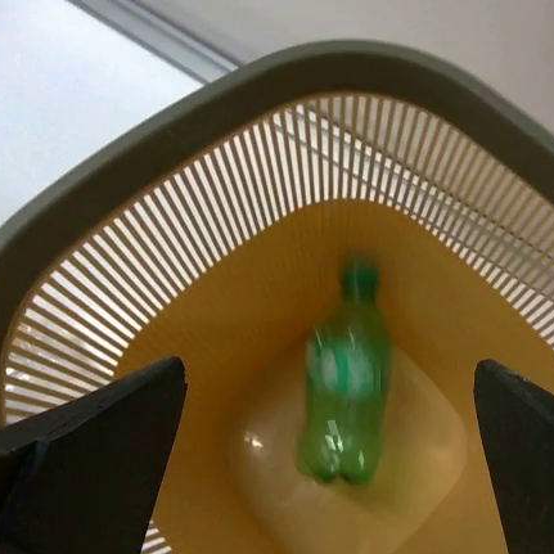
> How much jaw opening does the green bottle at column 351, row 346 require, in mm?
65 mm
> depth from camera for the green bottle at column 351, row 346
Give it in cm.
38.9 cm
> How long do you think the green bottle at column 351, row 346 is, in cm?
16.5 cm
